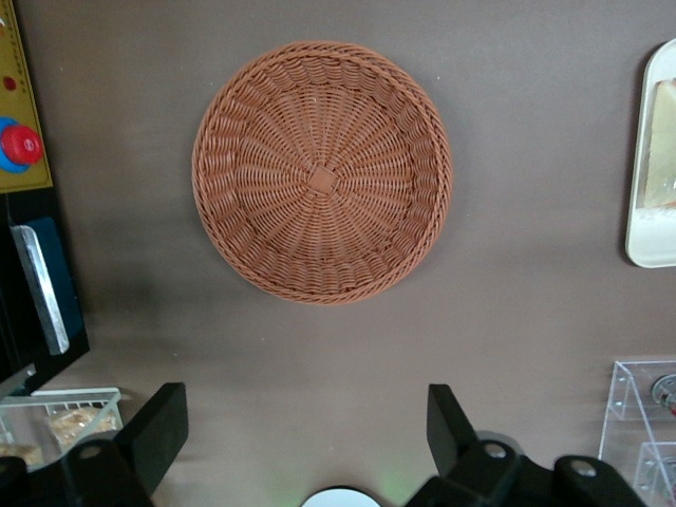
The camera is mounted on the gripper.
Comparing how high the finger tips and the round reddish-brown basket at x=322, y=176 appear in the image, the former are lower.
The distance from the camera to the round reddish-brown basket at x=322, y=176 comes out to 19.7 in.
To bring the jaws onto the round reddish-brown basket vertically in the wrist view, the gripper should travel 3.7 in up.
